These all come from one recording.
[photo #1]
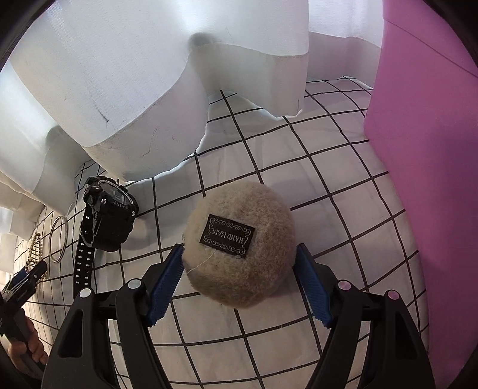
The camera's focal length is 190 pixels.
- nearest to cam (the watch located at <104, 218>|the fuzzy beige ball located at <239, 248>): The fuzzy beige ball
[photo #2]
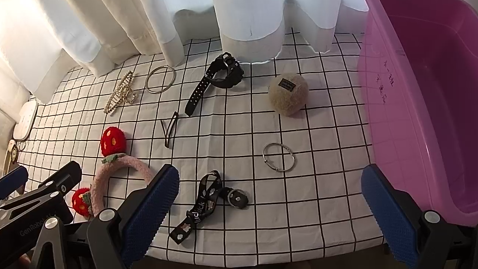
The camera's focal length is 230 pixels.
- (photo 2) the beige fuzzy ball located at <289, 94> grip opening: 7.2cm
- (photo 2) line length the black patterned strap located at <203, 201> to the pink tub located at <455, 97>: 51.1cm
